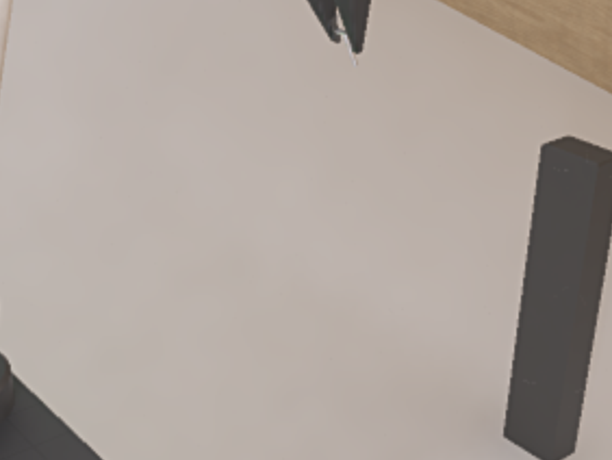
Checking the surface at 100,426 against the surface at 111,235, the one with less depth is the surface at 100,426.
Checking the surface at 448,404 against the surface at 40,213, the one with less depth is the surface at 448,404.
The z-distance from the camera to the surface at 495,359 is 7.5 feet.
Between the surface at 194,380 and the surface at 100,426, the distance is 0.7 feet.
